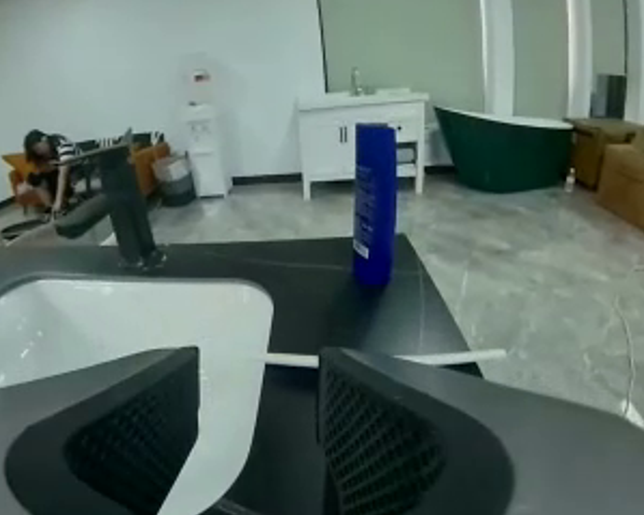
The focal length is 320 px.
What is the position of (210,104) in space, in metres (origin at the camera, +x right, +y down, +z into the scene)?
(-0.912, -1.261, 2.383)

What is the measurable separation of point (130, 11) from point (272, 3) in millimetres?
1384

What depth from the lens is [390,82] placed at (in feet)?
8.733

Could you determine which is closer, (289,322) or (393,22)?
(289,322)

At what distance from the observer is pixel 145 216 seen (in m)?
0.425

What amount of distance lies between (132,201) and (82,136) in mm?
3438

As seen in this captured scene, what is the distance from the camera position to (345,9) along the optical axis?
2.314 metres

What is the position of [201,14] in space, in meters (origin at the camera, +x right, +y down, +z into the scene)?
(-1.001, -2.120, 2.203)

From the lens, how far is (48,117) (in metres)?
2.555

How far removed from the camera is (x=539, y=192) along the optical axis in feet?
8.131

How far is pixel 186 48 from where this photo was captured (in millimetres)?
2347

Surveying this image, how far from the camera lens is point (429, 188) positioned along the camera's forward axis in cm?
267.6

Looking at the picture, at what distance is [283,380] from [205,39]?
9.924ft

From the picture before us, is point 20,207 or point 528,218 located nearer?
point 528,218

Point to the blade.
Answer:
(459, 358)

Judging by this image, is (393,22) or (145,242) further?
(393,22)

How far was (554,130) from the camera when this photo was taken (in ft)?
7.359

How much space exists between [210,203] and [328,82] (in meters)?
1.519
